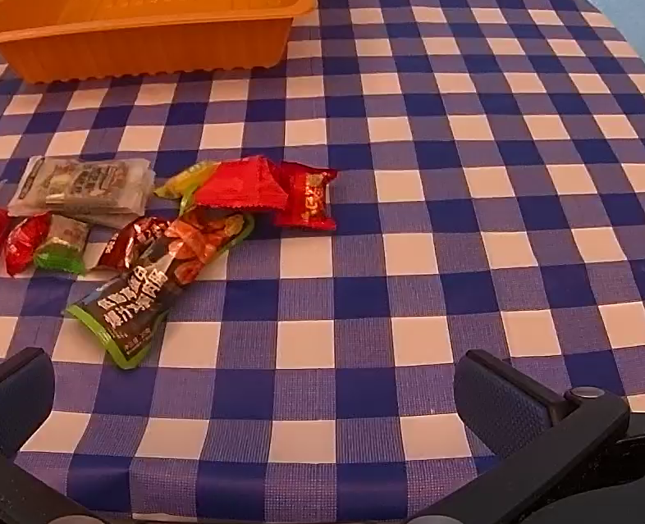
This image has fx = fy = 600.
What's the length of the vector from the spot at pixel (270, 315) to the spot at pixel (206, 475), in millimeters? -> 92
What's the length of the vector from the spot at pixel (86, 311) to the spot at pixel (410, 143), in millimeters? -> 230
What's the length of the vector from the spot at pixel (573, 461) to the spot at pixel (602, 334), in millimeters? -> 247
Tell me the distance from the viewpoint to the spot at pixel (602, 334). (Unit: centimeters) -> 29.2
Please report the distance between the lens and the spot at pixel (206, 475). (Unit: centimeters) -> 24.6
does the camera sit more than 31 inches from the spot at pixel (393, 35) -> no
